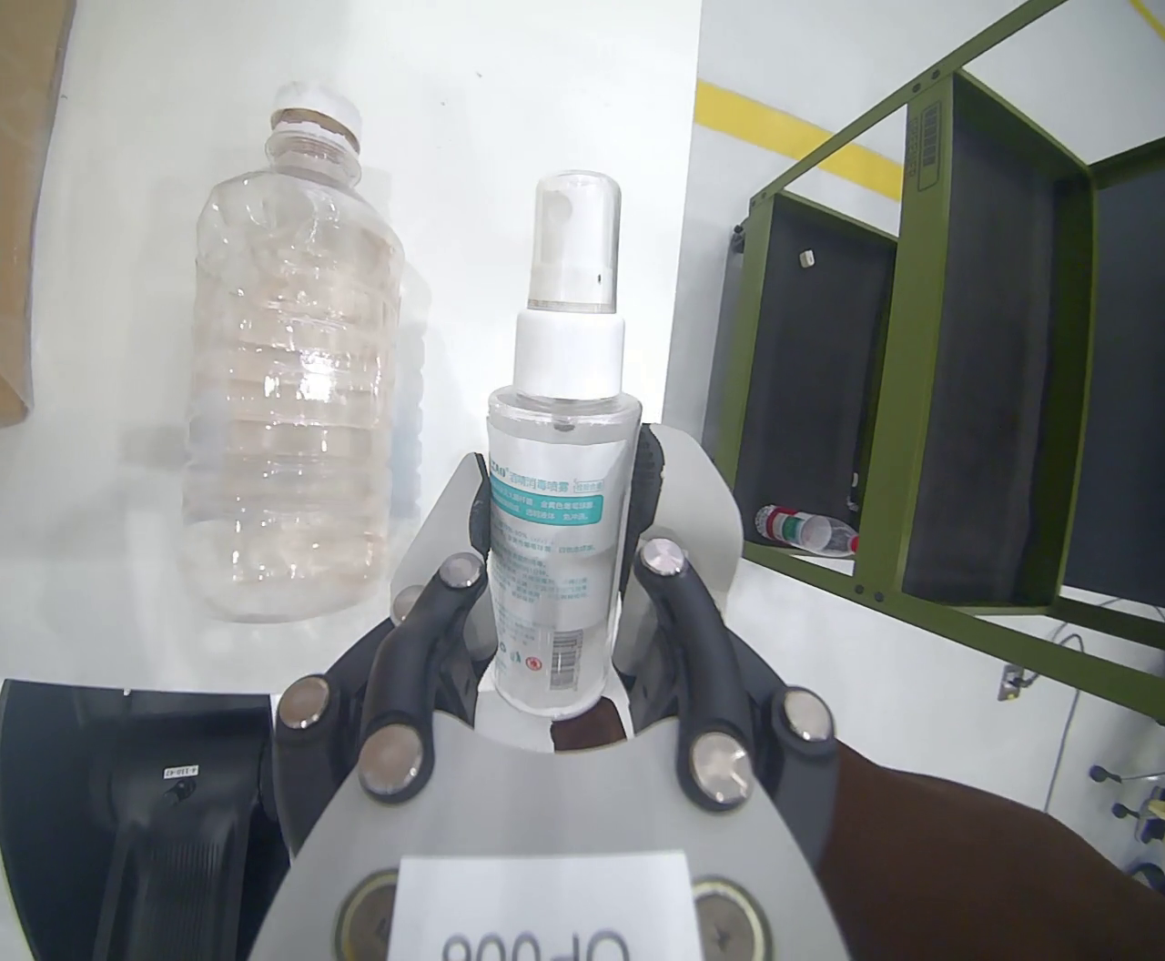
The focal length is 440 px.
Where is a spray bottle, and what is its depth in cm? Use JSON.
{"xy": [567, 392], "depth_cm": 9.9}
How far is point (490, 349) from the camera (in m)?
0.20
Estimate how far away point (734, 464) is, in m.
0.78
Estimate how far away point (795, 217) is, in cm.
78.5
